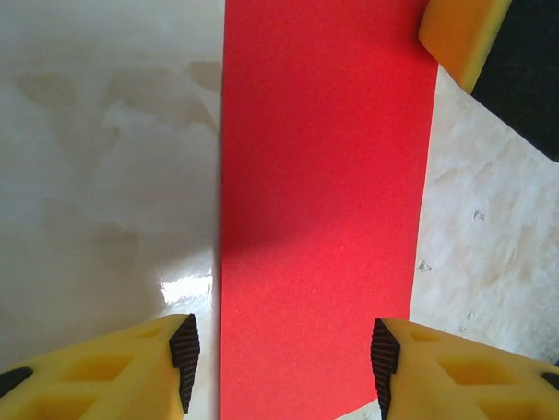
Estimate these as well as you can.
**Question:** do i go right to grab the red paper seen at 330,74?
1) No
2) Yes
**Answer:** 2

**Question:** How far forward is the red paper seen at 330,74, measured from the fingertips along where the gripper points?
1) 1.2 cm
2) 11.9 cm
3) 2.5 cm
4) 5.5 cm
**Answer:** 4

